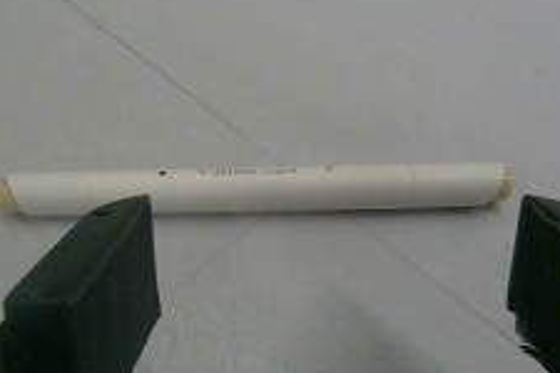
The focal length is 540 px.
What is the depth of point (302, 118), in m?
0.185
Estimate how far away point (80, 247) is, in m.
0.079
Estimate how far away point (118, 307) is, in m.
0.080
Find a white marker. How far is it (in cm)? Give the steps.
Position in the image: (257, 190)
Opposite edges: (253, 167), (254, 212)
Span in the image = sqrt((254 - 253)^2 + (212 - 167)^2) = 45 px
Physical span ≈ 1.3 cm
Distance = focal length * physical span / span in the image = 540 * 1.3 / 45 = 15.6 cm
